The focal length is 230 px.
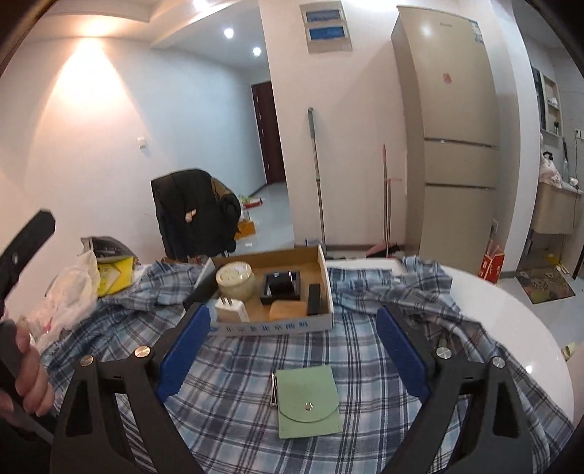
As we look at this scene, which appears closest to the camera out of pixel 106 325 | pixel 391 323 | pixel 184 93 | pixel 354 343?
pixel 391 323

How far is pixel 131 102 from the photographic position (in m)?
1.37

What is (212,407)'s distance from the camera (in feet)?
0.72

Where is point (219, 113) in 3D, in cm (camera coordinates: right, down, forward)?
(-106.8, -193.7, 282.7)

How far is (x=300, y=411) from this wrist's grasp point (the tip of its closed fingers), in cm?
17.1

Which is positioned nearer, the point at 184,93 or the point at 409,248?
the point at 409,248

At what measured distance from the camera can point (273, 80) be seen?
1371mm

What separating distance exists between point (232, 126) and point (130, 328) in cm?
358.8

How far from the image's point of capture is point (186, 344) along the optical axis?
0.258 ft

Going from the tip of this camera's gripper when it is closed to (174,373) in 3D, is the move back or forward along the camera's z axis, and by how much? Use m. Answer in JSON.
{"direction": "back", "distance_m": 0.064}

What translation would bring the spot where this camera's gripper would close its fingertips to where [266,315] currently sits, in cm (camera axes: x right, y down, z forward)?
(-4.2, 8.4, 23.5)

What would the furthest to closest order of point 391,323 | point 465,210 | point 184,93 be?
point 184,93, point 465,210, point 391,323

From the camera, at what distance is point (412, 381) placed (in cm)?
6.2

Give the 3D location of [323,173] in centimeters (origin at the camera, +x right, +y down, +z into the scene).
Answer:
(24.4, -53.4, 163.7)

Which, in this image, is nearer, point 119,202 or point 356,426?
point 356,426

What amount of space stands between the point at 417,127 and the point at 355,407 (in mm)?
1347

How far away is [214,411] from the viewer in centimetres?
21.3

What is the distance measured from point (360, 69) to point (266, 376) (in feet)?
5.80

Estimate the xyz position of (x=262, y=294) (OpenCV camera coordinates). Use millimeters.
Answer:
(-51, 89, 385)

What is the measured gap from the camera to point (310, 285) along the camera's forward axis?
1.199ft

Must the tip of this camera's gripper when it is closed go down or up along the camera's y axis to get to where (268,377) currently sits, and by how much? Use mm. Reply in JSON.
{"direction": "down", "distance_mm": 142}

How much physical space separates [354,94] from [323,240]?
1198mm

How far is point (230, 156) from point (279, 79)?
2.03 m

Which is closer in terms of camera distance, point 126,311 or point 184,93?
point 126,311

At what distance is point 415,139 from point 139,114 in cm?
230.6

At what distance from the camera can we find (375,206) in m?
1.64

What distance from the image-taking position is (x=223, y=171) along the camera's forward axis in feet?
10.03
